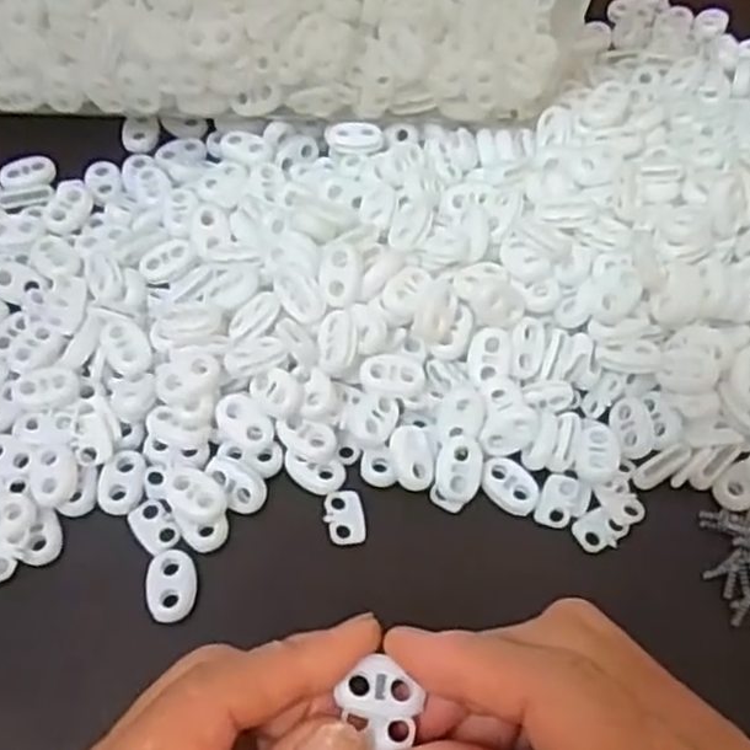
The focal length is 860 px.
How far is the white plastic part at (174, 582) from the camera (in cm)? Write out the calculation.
Edge pixels: (171, 549), (171, 623)
Actual size ≈ 2.4 cm
Size in pixels = 623 - 549 = 74 px
Distance from the camera = focal length × actual size / size in pixels = 860 × 2.4 / 74 = 27.9 cm
